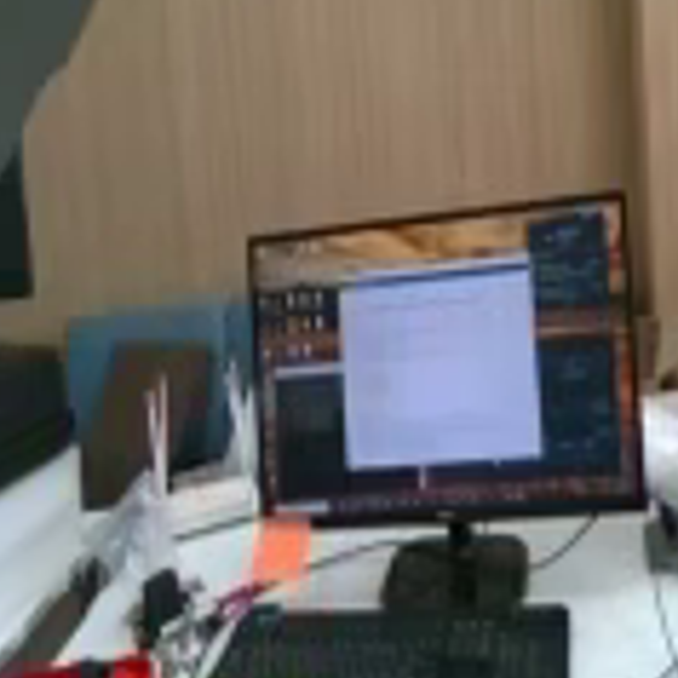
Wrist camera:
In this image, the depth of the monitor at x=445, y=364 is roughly 1.1 meters.
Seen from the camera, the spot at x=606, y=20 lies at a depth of 2.5 meters.
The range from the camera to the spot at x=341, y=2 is 2.6 meters.
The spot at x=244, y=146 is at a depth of 2.7 meters.
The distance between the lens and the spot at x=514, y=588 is 1.1 meters.
